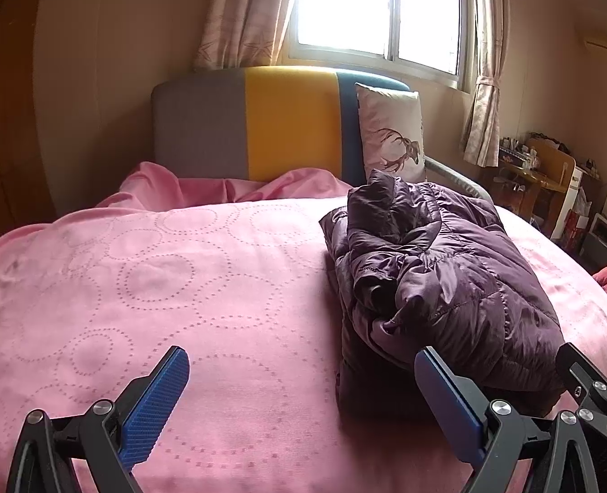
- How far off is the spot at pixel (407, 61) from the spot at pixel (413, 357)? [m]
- It comes to 1.733 meters.
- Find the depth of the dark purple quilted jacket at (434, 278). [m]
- Close to 0.128 meters.
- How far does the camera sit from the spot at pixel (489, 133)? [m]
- 1.306 meters from the camera.
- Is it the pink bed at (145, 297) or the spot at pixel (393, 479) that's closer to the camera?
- The spot at pixel (393, 479) is the nearer one.
